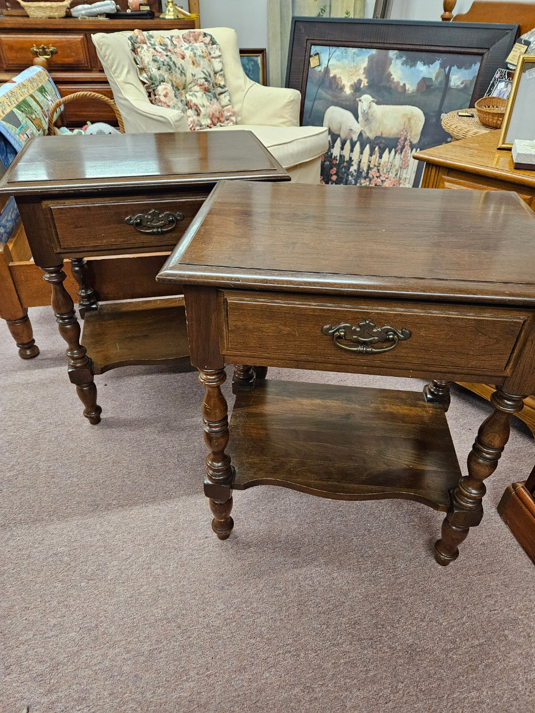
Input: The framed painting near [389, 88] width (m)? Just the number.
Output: 0.91
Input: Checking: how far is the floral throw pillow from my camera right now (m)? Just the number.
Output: 2.46
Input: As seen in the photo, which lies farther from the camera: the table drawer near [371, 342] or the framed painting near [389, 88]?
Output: framed painting
